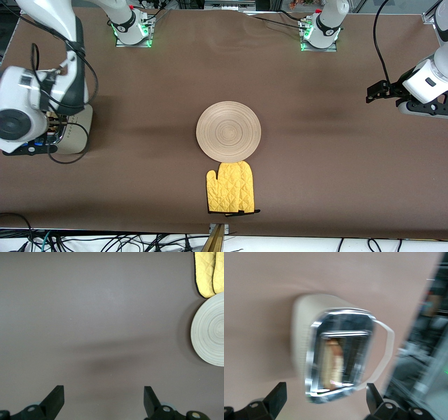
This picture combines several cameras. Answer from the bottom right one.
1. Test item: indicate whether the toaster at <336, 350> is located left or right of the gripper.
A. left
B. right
B.
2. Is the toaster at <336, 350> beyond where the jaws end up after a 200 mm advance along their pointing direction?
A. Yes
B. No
B.
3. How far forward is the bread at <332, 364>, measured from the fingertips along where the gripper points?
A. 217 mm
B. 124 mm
B.
